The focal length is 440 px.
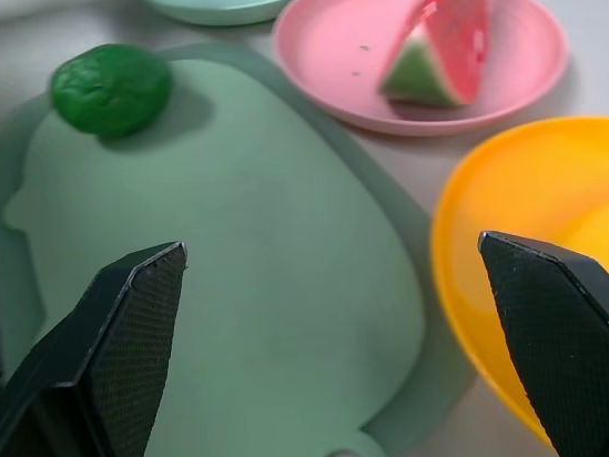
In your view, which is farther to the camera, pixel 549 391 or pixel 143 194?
pixel 143 194

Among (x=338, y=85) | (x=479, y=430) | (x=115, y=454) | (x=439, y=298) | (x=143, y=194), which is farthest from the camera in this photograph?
(x=338, y=85)

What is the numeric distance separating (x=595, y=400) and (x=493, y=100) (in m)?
0.25

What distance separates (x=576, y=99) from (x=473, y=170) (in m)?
0.12

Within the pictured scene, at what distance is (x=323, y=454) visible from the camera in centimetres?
16.8

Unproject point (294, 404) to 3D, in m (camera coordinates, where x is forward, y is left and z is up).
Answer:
(0.180, 0.004, -0.072)

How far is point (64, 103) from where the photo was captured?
0.24m

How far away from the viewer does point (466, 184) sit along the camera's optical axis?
0.23 m

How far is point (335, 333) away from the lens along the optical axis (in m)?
0.20

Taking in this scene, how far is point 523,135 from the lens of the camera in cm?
24.6

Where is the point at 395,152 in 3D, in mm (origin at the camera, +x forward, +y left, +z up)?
(266, -55, 46)

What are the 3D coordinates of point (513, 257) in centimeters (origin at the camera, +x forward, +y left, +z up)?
(8.9, -4.2, -0.6)

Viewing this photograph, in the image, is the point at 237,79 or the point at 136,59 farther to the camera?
the point at 237,79

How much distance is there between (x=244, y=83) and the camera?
30.8 centimetres

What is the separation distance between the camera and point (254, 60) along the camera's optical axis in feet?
1.06

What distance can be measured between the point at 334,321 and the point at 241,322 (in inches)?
1.70

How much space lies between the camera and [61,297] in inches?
8.39

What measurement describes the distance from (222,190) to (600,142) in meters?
0.21

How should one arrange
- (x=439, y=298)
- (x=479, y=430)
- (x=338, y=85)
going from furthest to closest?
(x=338, y=85)
(x=439, y=298)
(x=479, y=430)

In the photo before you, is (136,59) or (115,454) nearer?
(115,454)

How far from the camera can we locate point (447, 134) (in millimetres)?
258

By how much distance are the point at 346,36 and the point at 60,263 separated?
0.839 feet

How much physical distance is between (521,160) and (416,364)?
13.2cm
